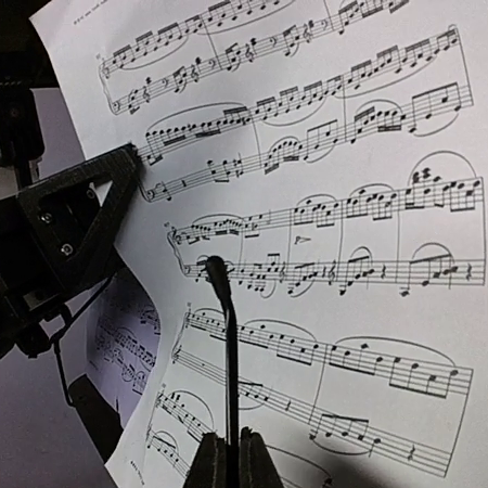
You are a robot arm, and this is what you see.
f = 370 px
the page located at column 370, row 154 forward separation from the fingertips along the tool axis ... 3.8 cm
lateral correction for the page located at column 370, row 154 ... Right
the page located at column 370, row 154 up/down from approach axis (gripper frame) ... 7.2 cm up
